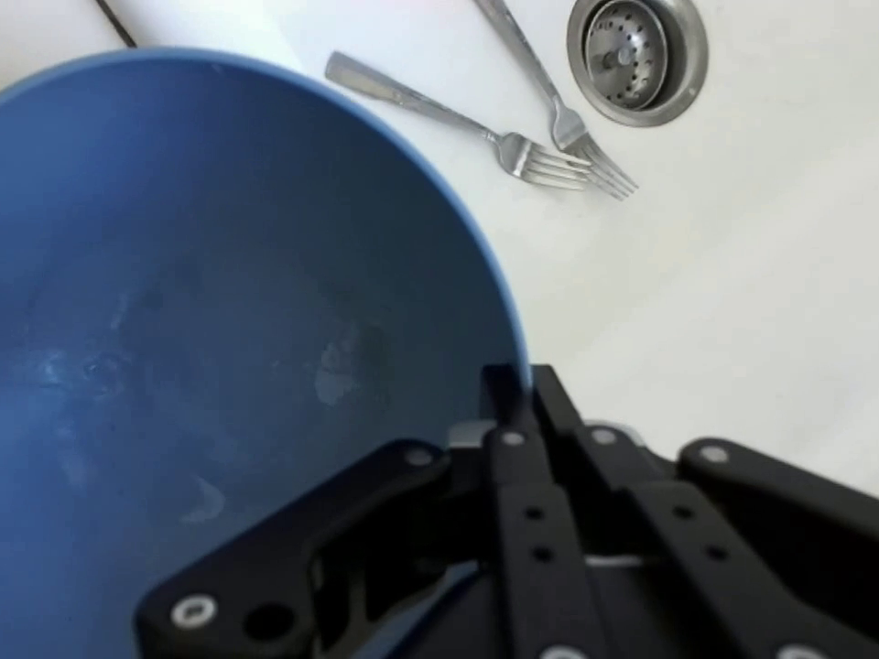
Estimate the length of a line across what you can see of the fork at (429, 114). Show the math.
Physical size ≈ 19.1 cm
Edge pixels: (326, 69), (586, 184)
Size in the image = √((586 - 326)² + (184 - 69)²) = 284 px
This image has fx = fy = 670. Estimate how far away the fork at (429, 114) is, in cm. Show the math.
Depth = focal length · physical size / size in the image = 670 · 19.1 / 284 = 45.1 cm
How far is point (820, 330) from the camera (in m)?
0.481
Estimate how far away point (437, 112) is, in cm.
44.3
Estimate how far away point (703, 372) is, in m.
0.464
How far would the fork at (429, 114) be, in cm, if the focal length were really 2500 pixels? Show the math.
Depth = focal length · physical size / size in the image = 2500 · 19.1 / 284 = 168.1 cm
